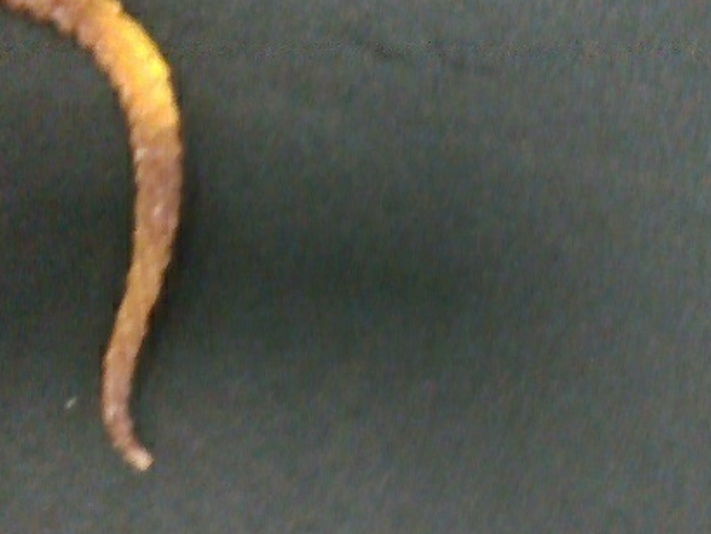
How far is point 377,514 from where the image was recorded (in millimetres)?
191

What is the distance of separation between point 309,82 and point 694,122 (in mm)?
71

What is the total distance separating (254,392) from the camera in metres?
0.194

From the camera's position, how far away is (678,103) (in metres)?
0.193

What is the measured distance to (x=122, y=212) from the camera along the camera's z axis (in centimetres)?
19.7

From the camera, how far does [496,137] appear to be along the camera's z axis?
0.194m

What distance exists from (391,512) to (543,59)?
0.288 feet

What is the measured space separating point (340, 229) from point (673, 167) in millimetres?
62

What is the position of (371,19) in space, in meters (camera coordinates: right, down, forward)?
(0.003, -0.045, 0.197)

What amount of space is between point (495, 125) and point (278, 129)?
0.040 meters

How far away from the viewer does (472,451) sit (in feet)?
0.626

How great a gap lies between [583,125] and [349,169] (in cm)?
4.4

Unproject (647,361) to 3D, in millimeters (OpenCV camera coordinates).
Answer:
(53, 17, 190)

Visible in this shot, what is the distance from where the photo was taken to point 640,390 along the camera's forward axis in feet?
0.622

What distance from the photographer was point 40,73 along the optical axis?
0.655 ft

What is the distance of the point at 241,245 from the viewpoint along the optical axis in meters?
0.196

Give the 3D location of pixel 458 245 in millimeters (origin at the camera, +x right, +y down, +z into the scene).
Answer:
(19, -4, 193)
